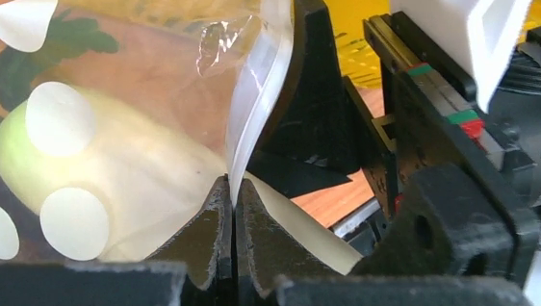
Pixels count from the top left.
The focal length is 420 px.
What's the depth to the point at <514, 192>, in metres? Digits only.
0.09

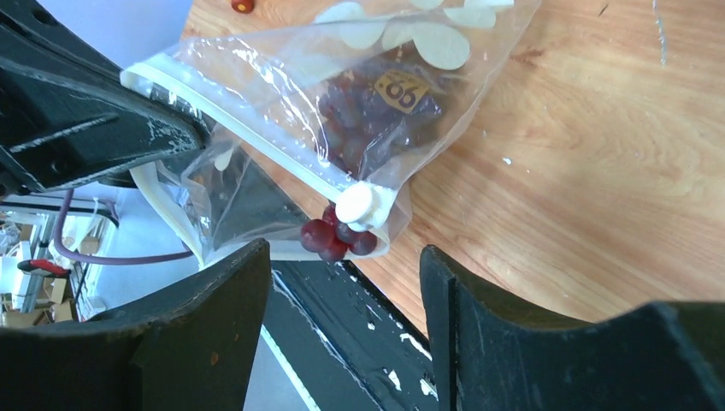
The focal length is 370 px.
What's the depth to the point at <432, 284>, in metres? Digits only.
0.12

